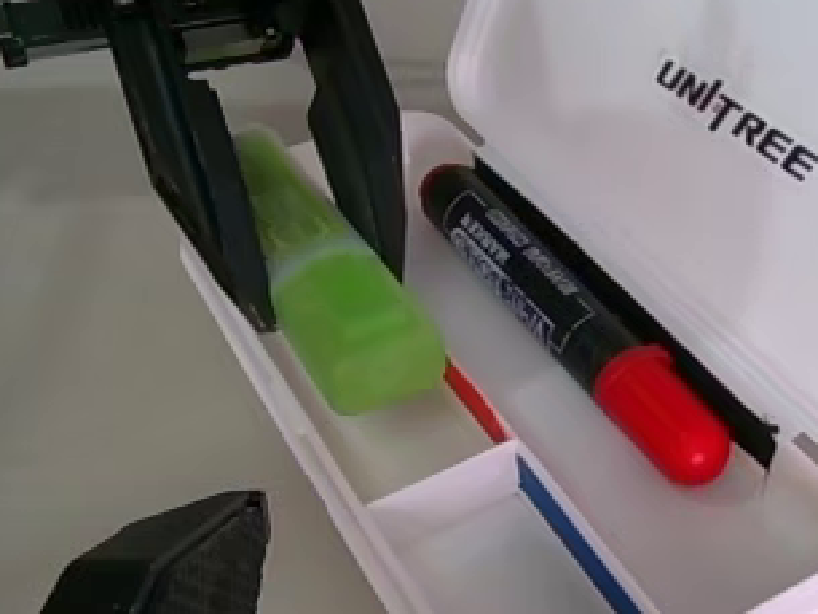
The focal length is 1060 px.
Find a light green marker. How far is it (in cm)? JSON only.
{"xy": [358, 331], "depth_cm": 21.7}
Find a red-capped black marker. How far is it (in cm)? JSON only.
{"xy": [634, 379], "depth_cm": 23.9}
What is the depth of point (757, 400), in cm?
24.8
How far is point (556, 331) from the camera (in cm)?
25.5
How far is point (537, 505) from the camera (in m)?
0.232
